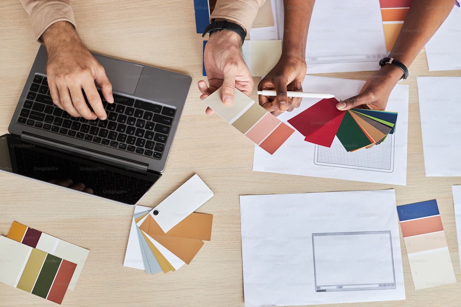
the white paper sheet seen at (336, 155) actual length (m) ... 0.282
the color palette sample set seen at (343, 125) major axis length (m) ... 0.197
grip width for the white stylus pen (m) ... 0.008
the dark wristwatch seen at (225, 27) maximum length (m) ... 0.073
the color palette sample set seen at (343, 125) camera distance (m) ... 0.698
